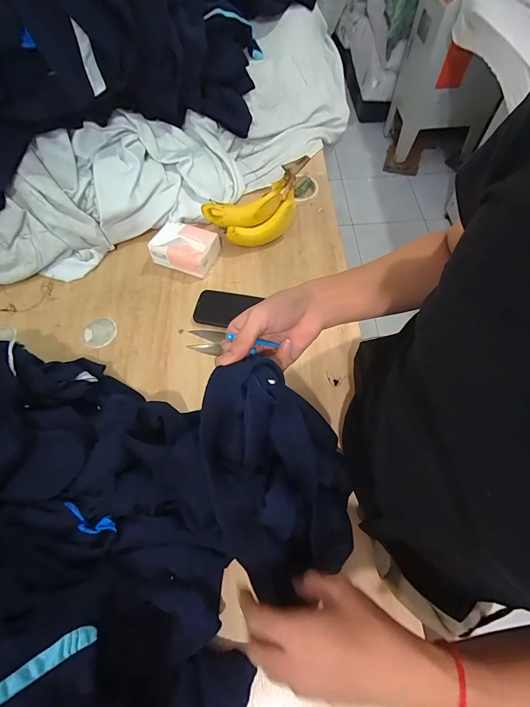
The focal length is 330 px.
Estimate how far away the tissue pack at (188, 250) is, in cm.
69.0
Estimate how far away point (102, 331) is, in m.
0.636
